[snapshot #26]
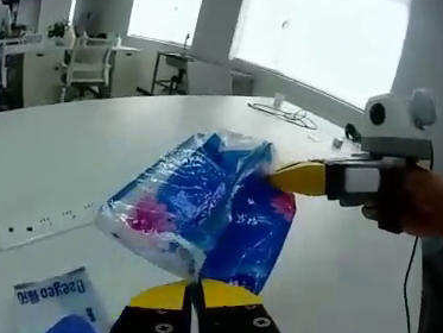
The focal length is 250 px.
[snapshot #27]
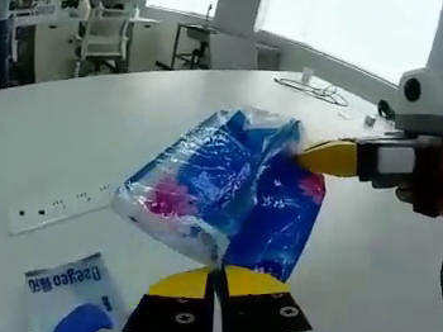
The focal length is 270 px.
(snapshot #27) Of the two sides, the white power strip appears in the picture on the left.
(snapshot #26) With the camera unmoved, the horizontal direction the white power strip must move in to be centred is right.
